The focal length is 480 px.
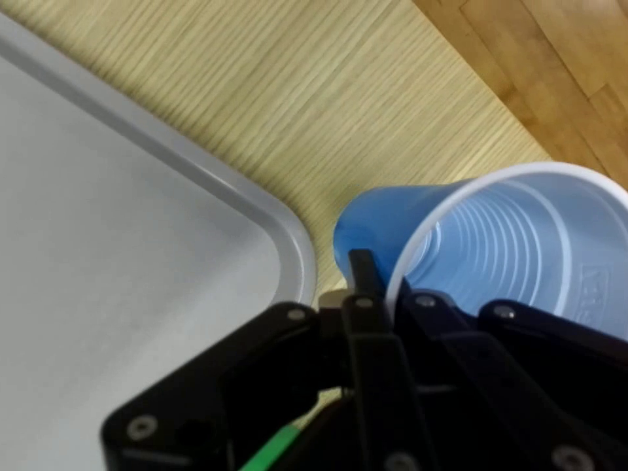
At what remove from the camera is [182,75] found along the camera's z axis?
26.7 centimetres

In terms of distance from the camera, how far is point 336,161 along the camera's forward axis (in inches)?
11.65

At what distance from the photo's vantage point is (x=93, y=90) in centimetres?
24.3

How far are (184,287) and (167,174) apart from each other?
70 millimetres

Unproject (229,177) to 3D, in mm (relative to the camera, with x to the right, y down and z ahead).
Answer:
(-48, -33, 267)

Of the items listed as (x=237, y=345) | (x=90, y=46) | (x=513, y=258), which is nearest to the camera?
(x=237, y=345)

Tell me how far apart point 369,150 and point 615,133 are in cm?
110.0

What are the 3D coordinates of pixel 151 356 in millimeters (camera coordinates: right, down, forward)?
(-102, 75, 293)

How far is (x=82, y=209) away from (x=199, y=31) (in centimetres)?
12.2

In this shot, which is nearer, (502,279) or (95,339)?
(502,279)

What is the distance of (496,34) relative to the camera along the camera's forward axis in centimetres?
105.3

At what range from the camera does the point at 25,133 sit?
0.828 ft

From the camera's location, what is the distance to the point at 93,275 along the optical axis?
276mm

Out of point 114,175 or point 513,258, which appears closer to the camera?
point 513,258

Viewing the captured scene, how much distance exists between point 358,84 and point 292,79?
4.0 centimetres

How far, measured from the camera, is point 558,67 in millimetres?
1095

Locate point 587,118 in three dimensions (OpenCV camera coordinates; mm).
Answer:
(624, -269, 1134)

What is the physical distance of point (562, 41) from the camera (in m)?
1.08

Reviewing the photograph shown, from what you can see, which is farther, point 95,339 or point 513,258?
point 95,339

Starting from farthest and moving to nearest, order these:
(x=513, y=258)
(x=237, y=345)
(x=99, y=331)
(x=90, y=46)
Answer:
(x=99, y=331) → (x=90, y=46) → (x=513, y=258) → (x=237, y=345)

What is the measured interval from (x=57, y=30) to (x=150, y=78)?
53mm

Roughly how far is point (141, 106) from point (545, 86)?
106.4 cm

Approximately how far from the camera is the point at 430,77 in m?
0.30
